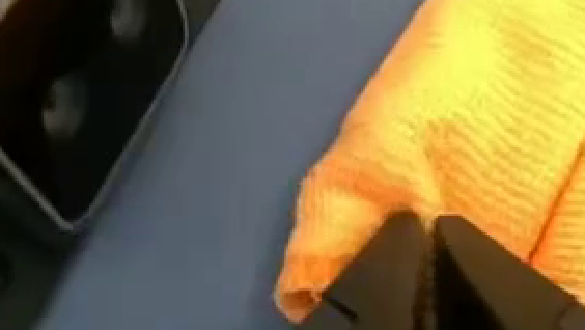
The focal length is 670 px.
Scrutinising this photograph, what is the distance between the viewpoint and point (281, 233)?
0.123m

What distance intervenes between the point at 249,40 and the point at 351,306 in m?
0.083

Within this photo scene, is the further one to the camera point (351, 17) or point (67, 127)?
point (351, 17)

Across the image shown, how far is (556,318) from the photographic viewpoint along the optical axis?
6.9cm

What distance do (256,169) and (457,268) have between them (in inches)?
2.15

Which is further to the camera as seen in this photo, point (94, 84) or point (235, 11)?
point (235, 11)

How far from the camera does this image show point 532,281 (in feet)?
0.255

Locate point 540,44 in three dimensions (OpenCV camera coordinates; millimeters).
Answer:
(45, -22, 117)

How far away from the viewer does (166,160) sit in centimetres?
13.0

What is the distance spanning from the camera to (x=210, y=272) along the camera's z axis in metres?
0.120

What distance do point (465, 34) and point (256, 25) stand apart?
4.8 centimetres

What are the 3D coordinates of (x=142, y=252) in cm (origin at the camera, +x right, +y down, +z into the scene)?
(-2.6, 1.5, 12.1)

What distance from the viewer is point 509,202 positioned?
109mm

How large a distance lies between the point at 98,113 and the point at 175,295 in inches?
1.32

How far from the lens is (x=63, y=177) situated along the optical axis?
3.99 inches

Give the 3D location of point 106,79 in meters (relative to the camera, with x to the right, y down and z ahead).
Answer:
(-0.028, -0.013, 0.105)

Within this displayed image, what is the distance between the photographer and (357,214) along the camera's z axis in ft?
0.354

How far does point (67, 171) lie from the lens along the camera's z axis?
0.102 metres

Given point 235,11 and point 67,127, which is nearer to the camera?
point 67,127

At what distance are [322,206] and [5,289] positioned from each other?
54 mm

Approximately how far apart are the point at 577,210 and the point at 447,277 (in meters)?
0.036
